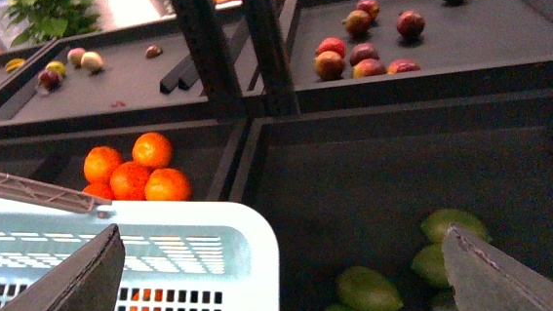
gap fingertips the light blue basket @ 221,219 (millimetres)	183
